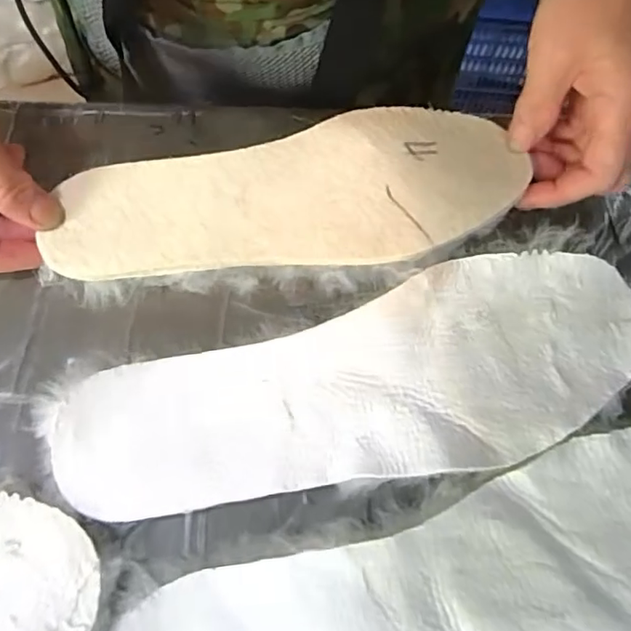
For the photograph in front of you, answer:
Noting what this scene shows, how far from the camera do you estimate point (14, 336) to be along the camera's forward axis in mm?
264

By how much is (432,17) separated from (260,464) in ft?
1.021

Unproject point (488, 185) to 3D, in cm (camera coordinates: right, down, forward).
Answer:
(8.9, -7.0, 29.0)

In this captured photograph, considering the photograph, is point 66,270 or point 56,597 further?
point 66,270

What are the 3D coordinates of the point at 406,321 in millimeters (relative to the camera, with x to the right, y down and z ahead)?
(40, 0, 261)

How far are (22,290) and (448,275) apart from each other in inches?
8.26

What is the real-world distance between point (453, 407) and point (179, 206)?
157 millimetres

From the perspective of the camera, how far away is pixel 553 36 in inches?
10.13

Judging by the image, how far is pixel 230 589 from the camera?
218 millimetres

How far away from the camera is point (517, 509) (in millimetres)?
238

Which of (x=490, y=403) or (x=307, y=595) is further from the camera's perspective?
(x=490, y=403)

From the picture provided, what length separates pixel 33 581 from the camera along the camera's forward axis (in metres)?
0.216

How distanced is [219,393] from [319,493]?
0.059 meters

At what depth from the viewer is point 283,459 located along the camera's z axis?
24.0cm

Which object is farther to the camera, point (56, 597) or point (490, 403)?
point (490, 403)

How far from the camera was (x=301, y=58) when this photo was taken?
33.4 centimetres

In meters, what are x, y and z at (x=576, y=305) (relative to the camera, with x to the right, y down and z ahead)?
(0.120, -0.008, 0.270)

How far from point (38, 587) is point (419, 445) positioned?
15.3cm

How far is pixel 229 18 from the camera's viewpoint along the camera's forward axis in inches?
11.95

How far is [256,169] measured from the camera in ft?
0.924
